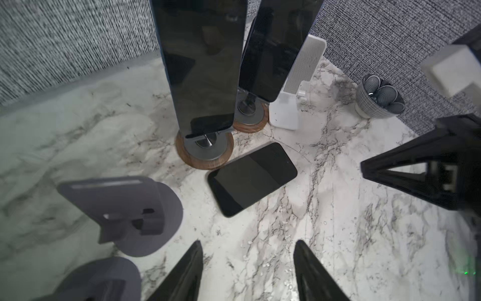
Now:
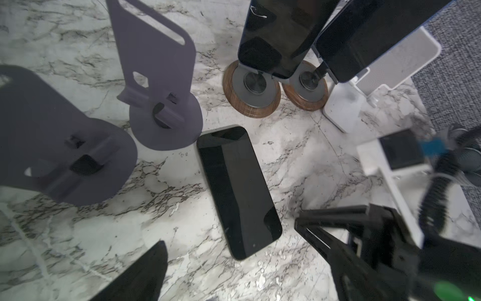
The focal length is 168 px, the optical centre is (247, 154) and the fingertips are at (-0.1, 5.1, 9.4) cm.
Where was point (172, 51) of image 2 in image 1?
[132, 190]
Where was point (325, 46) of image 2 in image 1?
[243, 83]
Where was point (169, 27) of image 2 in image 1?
[123, 180]
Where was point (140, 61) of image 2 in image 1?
[107, 207]
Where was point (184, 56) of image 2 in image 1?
[145, 187]
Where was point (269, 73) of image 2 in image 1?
[215, 131]
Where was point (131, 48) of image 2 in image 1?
[94, 204]
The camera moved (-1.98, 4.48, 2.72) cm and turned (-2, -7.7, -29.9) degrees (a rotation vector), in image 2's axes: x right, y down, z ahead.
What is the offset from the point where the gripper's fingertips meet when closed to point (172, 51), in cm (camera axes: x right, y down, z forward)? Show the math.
Same point in image 1: (132, 190)
Lens distortion: small, but non-square pixels can throw off triangulation
Estimated depth ≈ 11.7 cm
Right of the camera ≈ -5.2 cm
Down from the camera ≈ -6.7 cm
Offset = (right, down, depth) − fingertips = (-5.2, -6.7, 11.7) − (-0.1, 5.1, 9.4) = (-5.1, -11.8, 2.3) cm
Would the fingertips close on that exact spot? no
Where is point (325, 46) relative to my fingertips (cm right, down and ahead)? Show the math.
Same point in image 1: (243, 83)
Lens distortion: small
Without the rotation = (243, 83) rotated by (2, 7.7, 29.9) degrees = (304, 88)
Disparity in y = 88 − 46 = 42 px
Pixels from centre = 88 − 154 = -66 px
Depth = (focal length × move down − pixels from centre × move ahead) ÷ disparity = (168 × 4.48 − (-66) × 2.72) ÷ 42 = (752.64 − (-179.52)) ÷ 42 = 932.16 ÷ 42 = 22.2 cm
Right of the camera ≈ 10.3 cm
Down from the camera ≈ -13.4 cm
Offset = (right, down, depth) − fingertips = (10.3, -13.4, 22.2) − (-0.1, 5.1, 9.4) = (10.4, -18.5, 12.8) cm
Would the fingertips close on that exact spot? no
